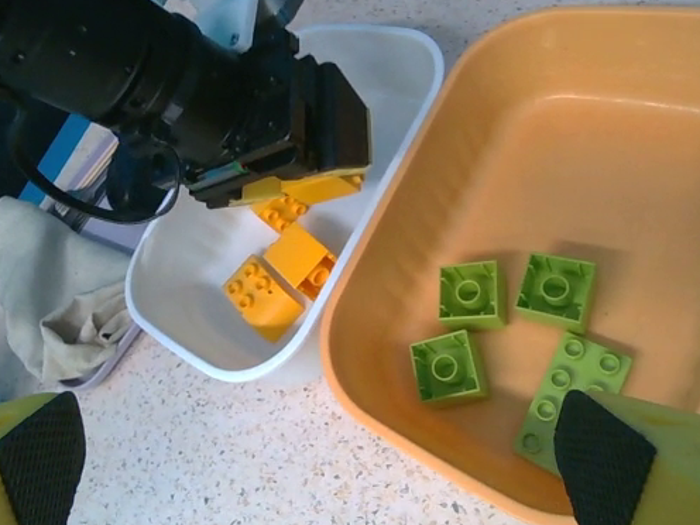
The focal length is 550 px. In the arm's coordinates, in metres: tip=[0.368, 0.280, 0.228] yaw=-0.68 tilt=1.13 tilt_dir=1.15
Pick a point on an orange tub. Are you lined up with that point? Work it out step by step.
Orange tub: pixel (648, 112)
Spot straight below the gripper: (512, 512)
Offset right in the picture ≈ 0.104 m
Offset up in the picture ≈ 0.200 m
Picture right, in the arm's axes = (cos(yaw), sin(yaw)) = (cos(-0.68), sin(-0.68)) = (0.778, -0.629)
Picture up, in the arm's axes = (-sin(yaw), cos(yaw)) = (0.629, 0.778)
Move = offset right × picture right + offset up × picture up = 0.104 × (0.778, -0.629) + 0.200 × (0.629, 0.778) = (0.207, 0.090) m
Goal = tip + move = (0.368, 0.280) + (0.207, 0.090) = (0.575, 0.370) m
Distance to move = √(0.207² + 0.090²) = 0.226 m
Lined up (within 0.02 m)? 0.226 ≥ 0.02, so no
